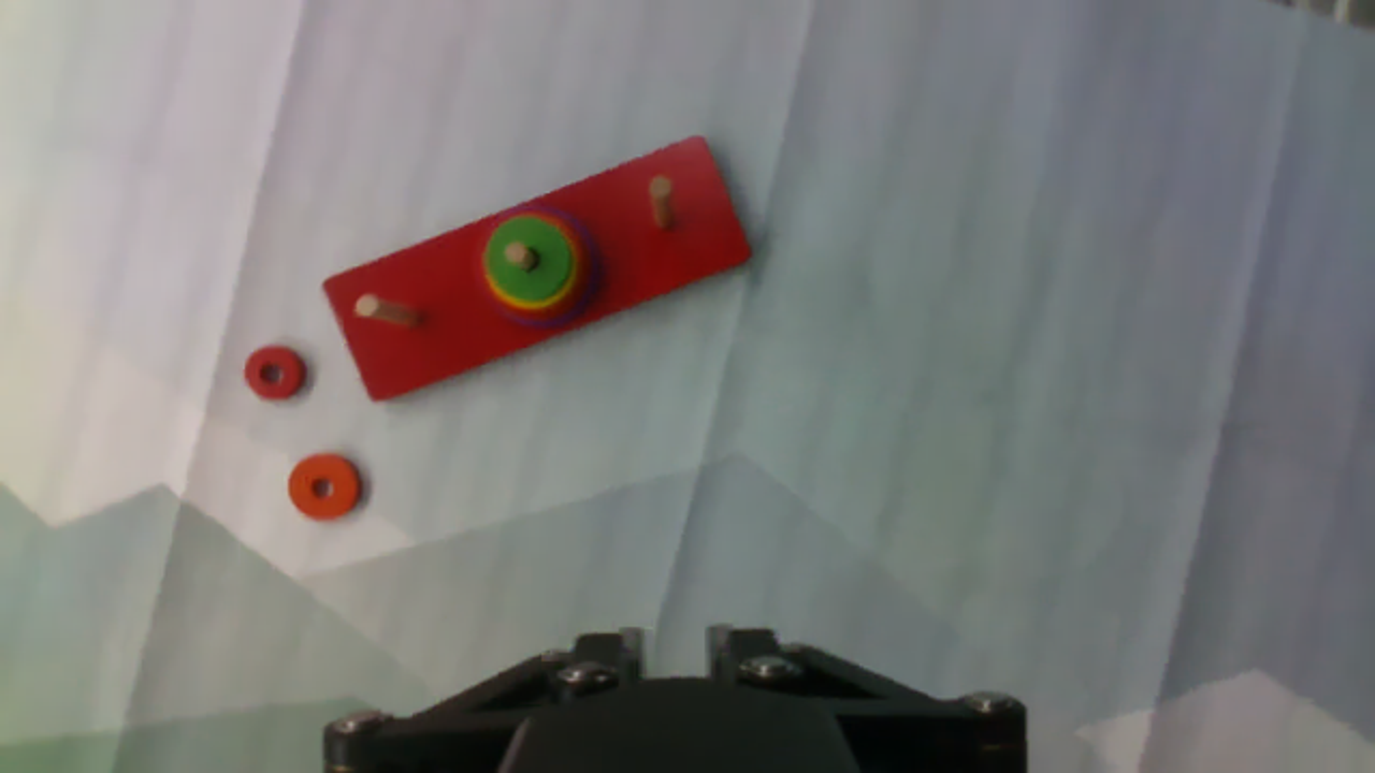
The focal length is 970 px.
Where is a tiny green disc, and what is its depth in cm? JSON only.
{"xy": [531, 286], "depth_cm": 38.9}
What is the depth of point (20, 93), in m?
0.426
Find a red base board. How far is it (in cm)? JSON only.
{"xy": [426, 278], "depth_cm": 41.9}
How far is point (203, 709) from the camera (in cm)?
42.8
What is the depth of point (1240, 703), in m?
0.439
